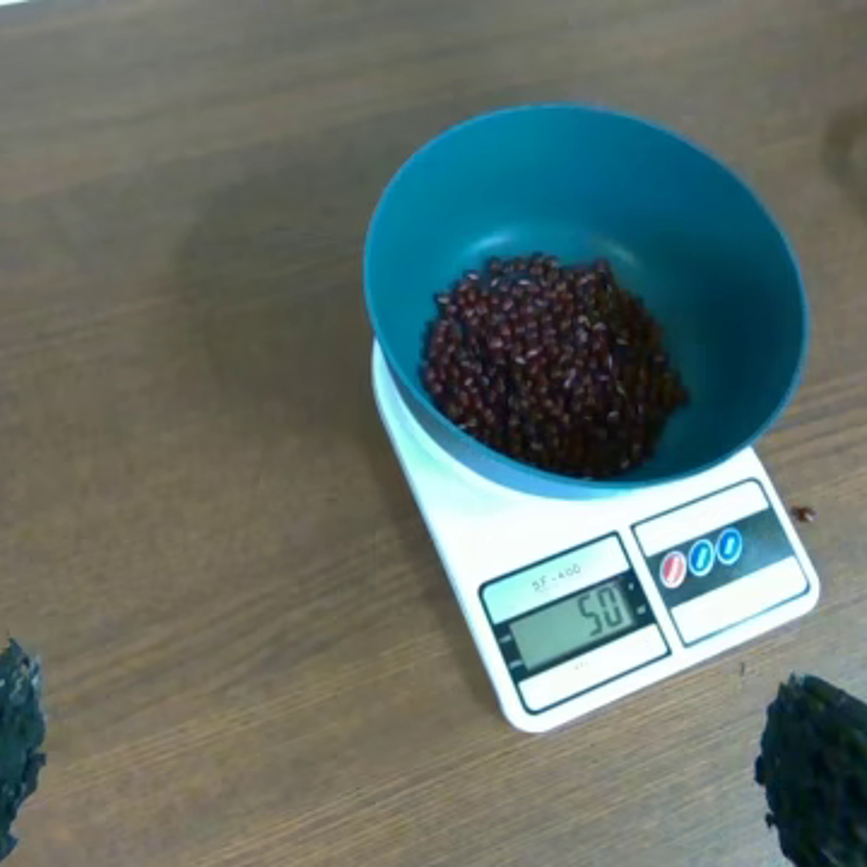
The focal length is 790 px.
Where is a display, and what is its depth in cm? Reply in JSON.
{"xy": [588, 615], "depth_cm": 32.6}
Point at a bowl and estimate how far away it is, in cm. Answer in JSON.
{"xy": [571, 181], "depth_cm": 35.2}
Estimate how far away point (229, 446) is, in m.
0.36
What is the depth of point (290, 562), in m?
0.34
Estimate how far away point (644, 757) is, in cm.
32.3
